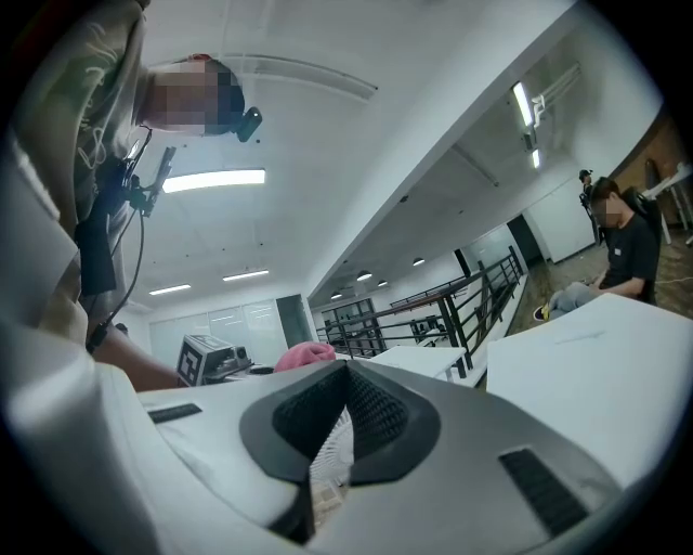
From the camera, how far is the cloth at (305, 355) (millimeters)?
200 mm
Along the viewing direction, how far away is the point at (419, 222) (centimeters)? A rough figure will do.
509 cm
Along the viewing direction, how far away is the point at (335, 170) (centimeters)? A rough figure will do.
245 cm
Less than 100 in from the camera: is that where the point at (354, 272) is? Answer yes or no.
No
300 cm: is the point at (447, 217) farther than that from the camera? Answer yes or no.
Yes
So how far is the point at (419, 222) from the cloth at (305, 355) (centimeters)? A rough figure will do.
582 cm
